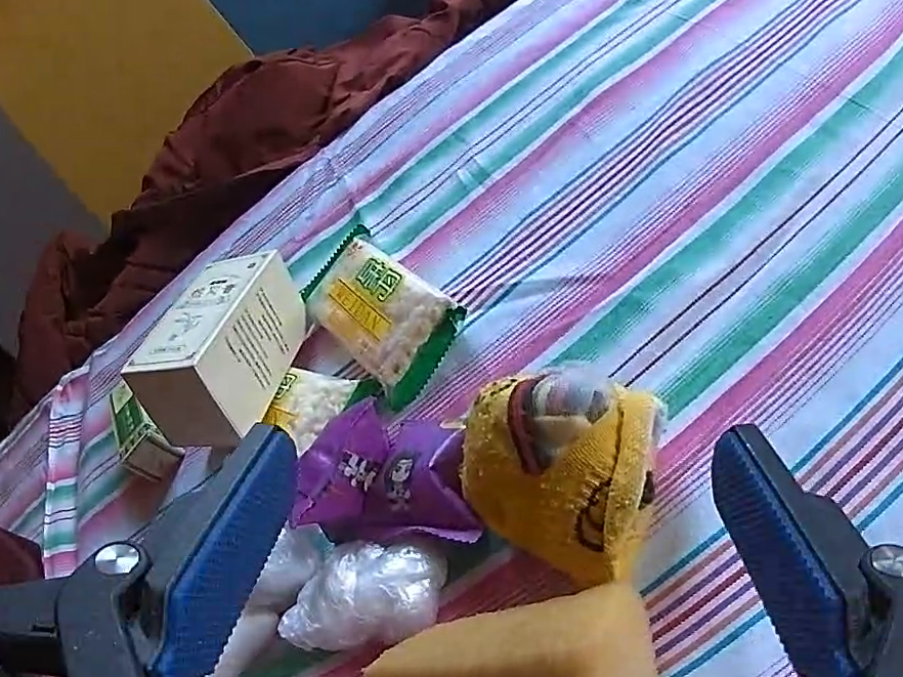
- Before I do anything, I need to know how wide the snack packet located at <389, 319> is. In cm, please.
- 5.0cm
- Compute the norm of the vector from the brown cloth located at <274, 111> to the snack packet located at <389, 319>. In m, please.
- 0.341m
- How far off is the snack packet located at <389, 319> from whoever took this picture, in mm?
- 292mm
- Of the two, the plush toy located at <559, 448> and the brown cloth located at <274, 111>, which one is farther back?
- the brown cloth
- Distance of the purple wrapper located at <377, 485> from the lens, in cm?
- 22.1cm
